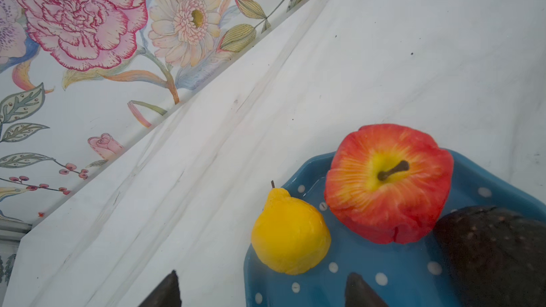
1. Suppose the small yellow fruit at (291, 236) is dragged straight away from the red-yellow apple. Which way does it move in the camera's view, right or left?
Left.
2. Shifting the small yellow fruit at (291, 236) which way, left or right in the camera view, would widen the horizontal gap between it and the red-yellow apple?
Left.
